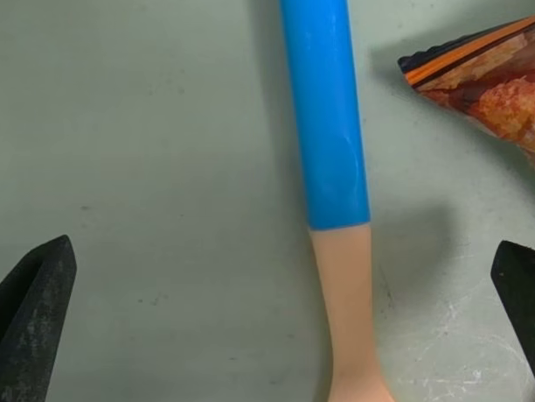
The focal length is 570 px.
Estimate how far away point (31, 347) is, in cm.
9.4
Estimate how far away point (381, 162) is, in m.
0.141
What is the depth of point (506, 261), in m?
0.116
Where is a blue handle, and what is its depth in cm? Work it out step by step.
Position in the image: (328, 162)
Endpoints: (293, 93), (354, 86)
Apparent size = sqrt((354 - 293)**2 + (93 - 86)**2) = 61 px
Physical size ~ 1.4 cm
Depth = focal length * physical size / apparent size = 570 * 1.4 / 61 = 13.1 cm
